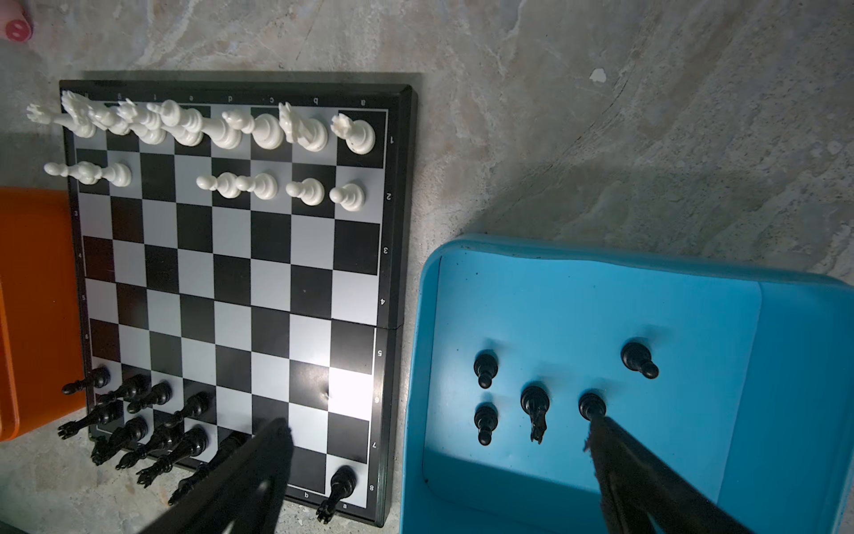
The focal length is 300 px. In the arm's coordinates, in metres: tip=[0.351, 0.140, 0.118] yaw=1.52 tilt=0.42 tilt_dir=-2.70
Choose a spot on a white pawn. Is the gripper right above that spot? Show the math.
White pawn: pixel (307, 190)
Spot straight below the gripper: (468, 327)
Gap right in the picture ≈ -0.098 m
Gap up in the picture ≈ 0.084 m
Picture right, in the arm's axes = (cos(yaw), sin(yaw)) = (cos(1.52), sin(1.52)) = (0.051, 0.999)
Picture up, in the arm's axes = (-sin(yaw), cos(yaw)) = (-0.999, 0.051)
Move = gap right × picture right + gap up × picture up = -0.098 × (0.051, 0.999) + 0.084 × (-0.999, 0.051) = (-0.089, -0.094) m
Goal = tip + move = (0.351, 0.140) + (-0.089, -0.094) = (0.262, 0.046) m
Length of the move = √((-0.089)² + (-0.094)²) = 0.129 m
Lined up (within 0.02 m)? 0.129 ≥ 0.02, so no
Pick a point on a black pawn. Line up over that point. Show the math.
Black pawn: pixel (636, 354)
Spot straight below the gripper: (468, 327)
Gap right in the picture ≈ 0.098 m
Gap up in the picture ≈ -0.007 m
Picture right, in the arm's axes = (cos(yaw), sin(yaw)) = (cos(1.52), sin(1.52)) = (0.051, 0.999)
Picture up, in the arm's axes = (-sin(yaw), cos(yaw)) = (-0.999, 0.051)
Move = gap right × picture right + gap up × picture up = 0.098 × (0.051, 0.999) + (-0.007) × (-0.999, 0.051) = (0.012, 0.098) m
Goal = tip + move = (0.351, 0.140) + (0.012, 0.098) = (0.363, 0.238) m
Length of the move = √(0.012² + 0.098²) = 0.099 m
Already lined up (within 0.02 m)? 0.099 ≥ 0.02, so no
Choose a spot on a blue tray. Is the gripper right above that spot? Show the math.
Blue tray: pixel (743, 414)
Spot straight below the gripper: (468, 327)
Gap right in the picture ≈ 0.157 m
Gap up in the picture ≈ -0.038 m
Picture right, in the arm's axes = (cos(yaw), sin(yaw)) = (cos(1.52), sin(1.52)) = (0.051, 0.999)
Picture up, in the arm's axes = (-sin(yaw), cos(yaw)) = (-0.999, 0.051)
Move = gap right × picture right + gap up × picture up = 0.157 × (0.051, 0.999) + (-0.038) × (-0.999, 0.051) = (0.046, 0.155) m
Goal = tip + move = (0.351, 0.140) + (0.046, 0.155) = (0.397, 0.295) m
Length of the move = √(0.046² + 0.155²) = 0.162 m
Lined up (within 0.02 m)? 0.162 ≥ 0.02, so no
